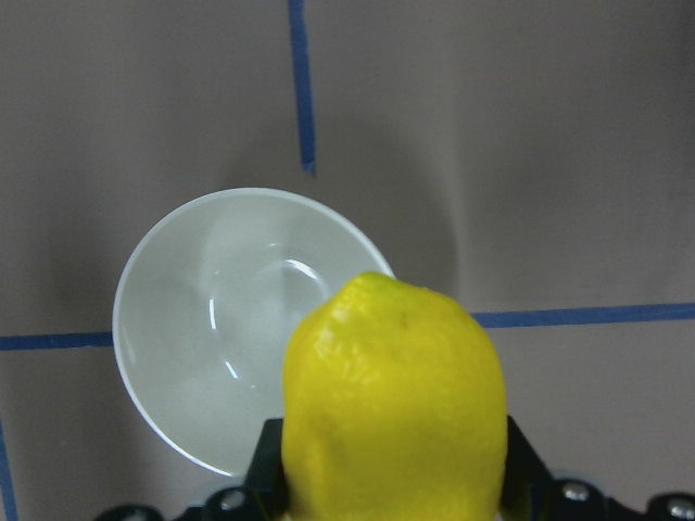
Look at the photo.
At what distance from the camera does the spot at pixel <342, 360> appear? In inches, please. 4.7 inches
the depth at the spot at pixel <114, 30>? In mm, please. 311 millimetres
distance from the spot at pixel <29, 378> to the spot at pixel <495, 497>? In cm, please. 34.4 centimetres
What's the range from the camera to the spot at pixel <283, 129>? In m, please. 0.309 metres
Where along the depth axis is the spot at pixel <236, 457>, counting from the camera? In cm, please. 27.9 centimetres
